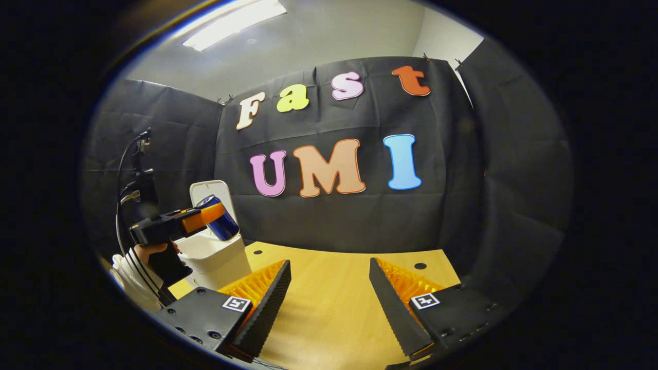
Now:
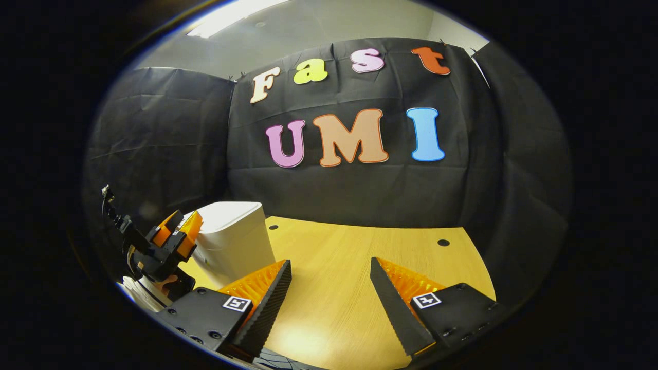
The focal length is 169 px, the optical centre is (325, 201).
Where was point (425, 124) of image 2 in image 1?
[402, 152]
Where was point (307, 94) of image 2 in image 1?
[289, 123]
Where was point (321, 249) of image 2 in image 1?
[301, 277]
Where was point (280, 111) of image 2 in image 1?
[263, 140]
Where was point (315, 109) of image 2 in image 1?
[295, 139]
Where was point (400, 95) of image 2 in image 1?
[378, 123]
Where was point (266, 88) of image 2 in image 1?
[251, 115]
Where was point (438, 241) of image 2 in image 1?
[415, 265]
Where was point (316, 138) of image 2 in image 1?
[296, 169]
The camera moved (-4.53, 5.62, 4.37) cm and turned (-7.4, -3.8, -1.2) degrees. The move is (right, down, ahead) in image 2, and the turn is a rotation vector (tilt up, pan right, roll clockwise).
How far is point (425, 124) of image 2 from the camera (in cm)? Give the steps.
Match in image 1: (402, 152)
Lens distortion: too large to triangulate
Depth ≈ 60.0 cm
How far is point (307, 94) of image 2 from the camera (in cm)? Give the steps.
Match in image 1: (289, 123)
Lens distortion: too large to triangulate
Depth ≈ 80.6 cm
